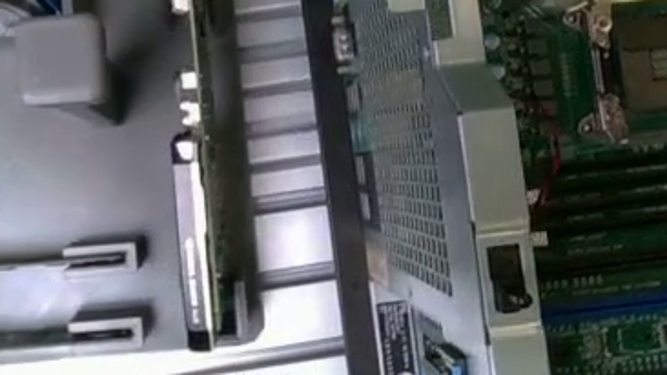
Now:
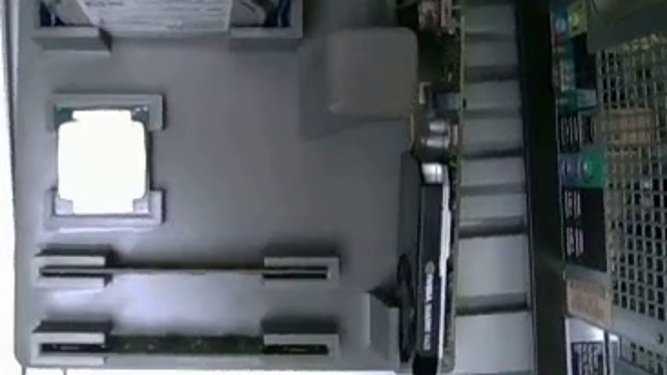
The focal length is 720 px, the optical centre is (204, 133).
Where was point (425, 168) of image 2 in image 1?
[178, 146]
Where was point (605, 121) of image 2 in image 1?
[367, 85]
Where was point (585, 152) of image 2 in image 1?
[360, 117]
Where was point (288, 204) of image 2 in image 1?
[94, 195]
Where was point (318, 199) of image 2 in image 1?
[122, 187]
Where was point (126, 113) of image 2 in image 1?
out of view
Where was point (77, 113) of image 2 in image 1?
out of view
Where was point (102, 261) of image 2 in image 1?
out of view
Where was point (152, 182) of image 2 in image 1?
out of view
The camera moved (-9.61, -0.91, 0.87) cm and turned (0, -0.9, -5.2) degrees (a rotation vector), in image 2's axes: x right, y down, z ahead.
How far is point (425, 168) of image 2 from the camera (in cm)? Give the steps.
Same point in image 1: (178, 146)
Lens distortion: small
Corrected for the turn = (178, 146) rotated by (0, 0.9, 5.2) degrees = (188, 144)
Parallax in x = 188 - 425 = -237 px
Pixels from centre = 188 - 204 = -16 px
Depth = (focal length × move right - pixels from centre × move ahead) / parallax = (720 × (-9.61) - (-16) × 0.87) / (-237) = (-6919.2 - (-13.92)) / (-237) = -6905.28 / (-237) = 29.1 cm
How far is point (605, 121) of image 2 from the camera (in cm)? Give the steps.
Same point in image 1: (367, 85)
Lens distortion: small
Corrected for the turn = (367, 85) rotated by (0, 0.9, 5.2) degrees = (383, 100)
Parallax in x = 383 - 605 = -222 px
Pixels from centre = 383 - 204 = 179 px
Depth = (focal length × move right - pixels from centre × move ahead) / parallax = (720 × (-9.61) - 179 × 0.87) / (-222) = (-6919.2 - 155.73) / (-222) = -7074.93 / (-222) = 31.9 cm
